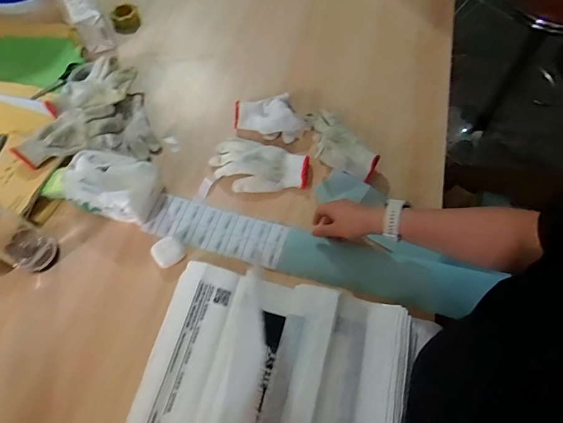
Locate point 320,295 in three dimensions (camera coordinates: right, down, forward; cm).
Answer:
(5.7, 12.2, 55.5)

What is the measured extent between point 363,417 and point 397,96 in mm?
933

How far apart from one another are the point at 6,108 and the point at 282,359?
2.380 feet

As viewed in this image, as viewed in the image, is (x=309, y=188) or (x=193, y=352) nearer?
(x=193, y=352)

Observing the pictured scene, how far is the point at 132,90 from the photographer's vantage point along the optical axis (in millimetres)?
810

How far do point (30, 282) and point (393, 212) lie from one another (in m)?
0.584

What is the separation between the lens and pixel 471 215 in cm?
49.1

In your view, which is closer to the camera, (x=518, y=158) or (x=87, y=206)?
(x=87, y=206)

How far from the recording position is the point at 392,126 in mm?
1214

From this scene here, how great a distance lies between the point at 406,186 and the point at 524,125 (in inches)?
48.37

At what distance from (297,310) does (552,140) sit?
163.2cm

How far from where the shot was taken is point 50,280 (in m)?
0.620

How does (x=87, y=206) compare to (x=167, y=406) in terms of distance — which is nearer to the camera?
(x=167, y=406)

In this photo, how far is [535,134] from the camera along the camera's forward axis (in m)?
1.604

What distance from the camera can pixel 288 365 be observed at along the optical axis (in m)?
0.510

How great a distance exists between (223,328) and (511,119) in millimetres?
1573

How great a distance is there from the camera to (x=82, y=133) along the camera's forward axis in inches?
28.22

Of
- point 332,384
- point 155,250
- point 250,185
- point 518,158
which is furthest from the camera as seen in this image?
point 518,158

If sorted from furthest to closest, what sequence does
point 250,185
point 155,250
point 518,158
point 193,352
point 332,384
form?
point 518,158, point 250,185, point 155,250, point 193,352, point 332,384

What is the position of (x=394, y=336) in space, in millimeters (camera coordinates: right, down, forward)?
(159, 175, 534)

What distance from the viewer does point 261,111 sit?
74.7 centimetres

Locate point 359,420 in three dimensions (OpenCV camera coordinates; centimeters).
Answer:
(10.0, 26.7, 48.8)

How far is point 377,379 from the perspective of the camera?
512 millimetres
